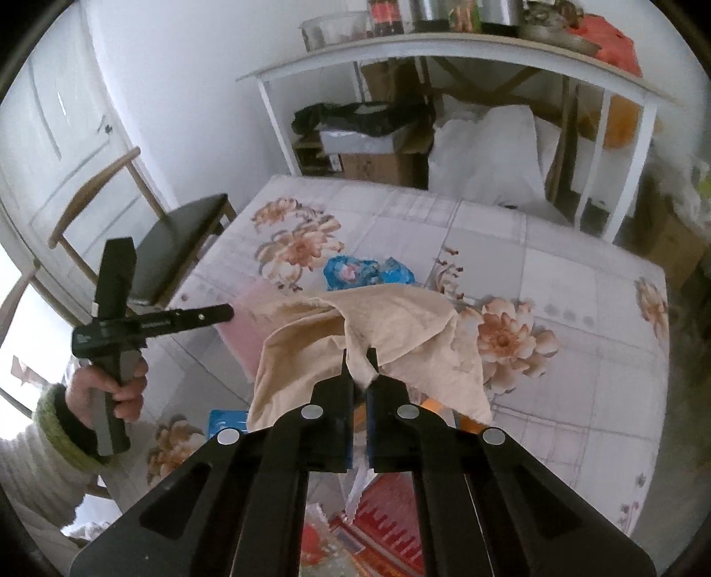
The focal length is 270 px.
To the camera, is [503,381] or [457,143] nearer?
[503,381]

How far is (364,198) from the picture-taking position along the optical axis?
40.8 cm

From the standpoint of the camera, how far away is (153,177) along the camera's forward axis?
970mm

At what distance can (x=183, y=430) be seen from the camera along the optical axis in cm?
22.1

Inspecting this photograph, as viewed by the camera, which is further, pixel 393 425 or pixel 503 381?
pixel 503 381

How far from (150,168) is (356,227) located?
50.37 inches

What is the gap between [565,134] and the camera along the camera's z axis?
0.79 meters

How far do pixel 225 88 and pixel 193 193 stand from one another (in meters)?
0.62

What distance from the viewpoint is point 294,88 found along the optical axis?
4.316 ft

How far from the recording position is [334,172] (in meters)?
1.49

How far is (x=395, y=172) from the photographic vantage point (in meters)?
0.93

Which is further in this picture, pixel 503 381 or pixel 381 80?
pixel 381 80

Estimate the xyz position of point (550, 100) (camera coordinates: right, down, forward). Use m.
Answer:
(1.039, -1.061, 0.934)

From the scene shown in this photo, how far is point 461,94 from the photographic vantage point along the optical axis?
43.75 inches

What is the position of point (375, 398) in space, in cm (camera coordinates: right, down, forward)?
(0.5, 3.5, 8.8)

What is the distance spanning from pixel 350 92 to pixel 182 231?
1.71 meters

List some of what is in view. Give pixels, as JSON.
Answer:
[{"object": "red printed packet", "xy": [392, 510]}, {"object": "beige cloth", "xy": [392, 328]}]

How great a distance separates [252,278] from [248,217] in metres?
0.17
